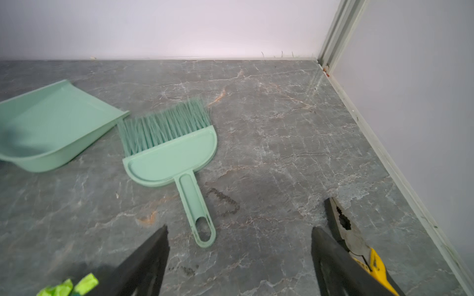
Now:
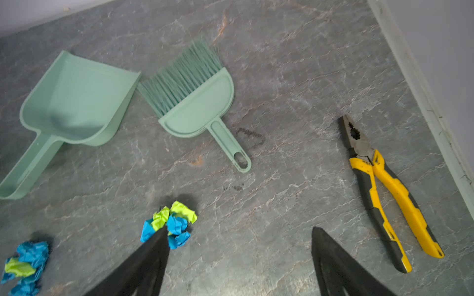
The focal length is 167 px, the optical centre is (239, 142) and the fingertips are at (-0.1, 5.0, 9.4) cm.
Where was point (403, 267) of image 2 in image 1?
out of view
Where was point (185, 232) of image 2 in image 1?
out of view
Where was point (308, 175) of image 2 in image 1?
[288, 270]
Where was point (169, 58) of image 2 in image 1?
[163, 107]
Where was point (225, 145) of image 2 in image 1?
[189, 205]
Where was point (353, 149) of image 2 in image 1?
[344, 242]
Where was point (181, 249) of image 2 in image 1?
out of view
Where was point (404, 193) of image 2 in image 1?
out of view
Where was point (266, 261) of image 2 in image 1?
out of view
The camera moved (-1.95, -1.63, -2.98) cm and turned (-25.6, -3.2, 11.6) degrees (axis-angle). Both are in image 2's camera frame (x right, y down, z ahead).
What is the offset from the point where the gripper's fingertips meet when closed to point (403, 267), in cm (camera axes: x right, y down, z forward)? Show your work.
In image 1: out of view, so can't triangulate
Depth ~ 18.0 cm
Right of the camera ~ 17.7 cm
Down from the camera ~ 12.7 cm
From the fingertips = (right, down, depth) - fingertips = (17.7, 12.7, 18.0) - (-0.1, 5.0, 9.4) = (17.8, 7.7, 8.6) cm
Between the fingers? no
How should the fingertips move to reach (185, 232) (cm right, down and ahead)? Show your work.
In image 1: out of view, so can't triangulate
Depth ~ 20.7 cm
Right of the camera ~ -6.8 cm
Down from the camera ~ 10.5 cm
From the fingertips = (right, down, depth) - fingertips = (-6.8, 10.5, 20.7) - (-0.1, 5.0, 9.4) = (-6.7, 5.5, 11.3) cm
Between the fingers? no
